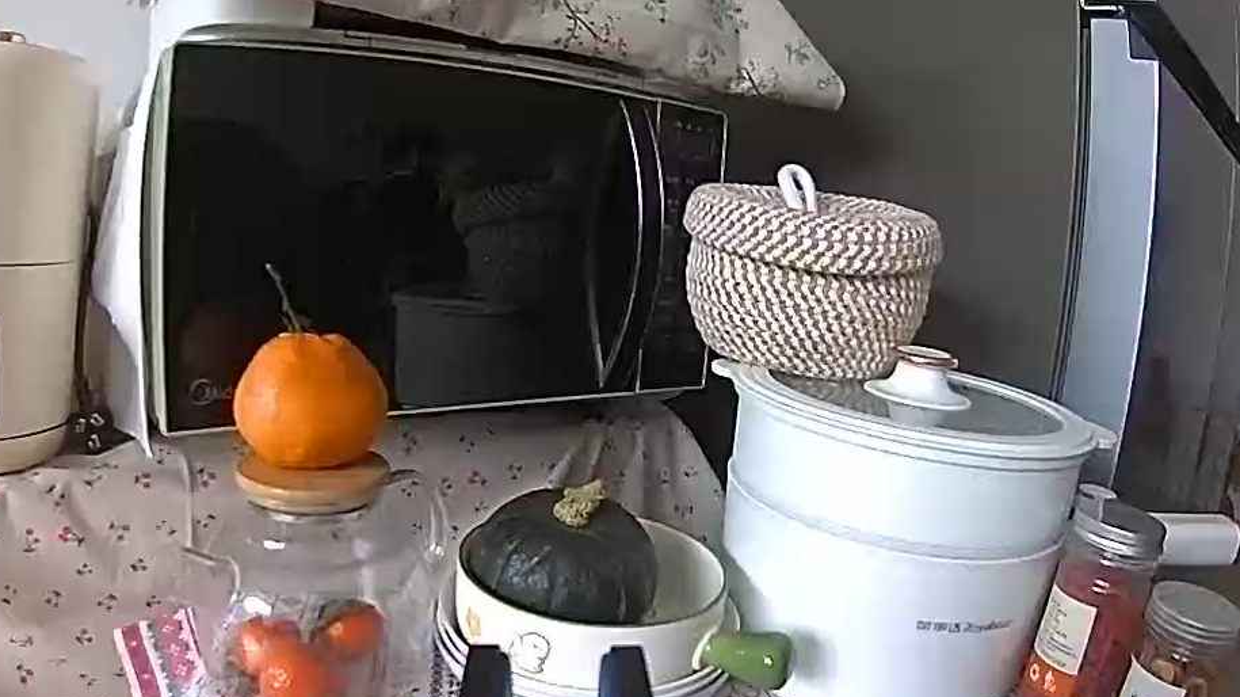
- How long do you think the green squash @ 563,553 is in cm? No need to be exact.
- 10 cm
- Guess how far the green squash @ 563,553 is from the lens. [cm] No need to be exact.
- 42 cm
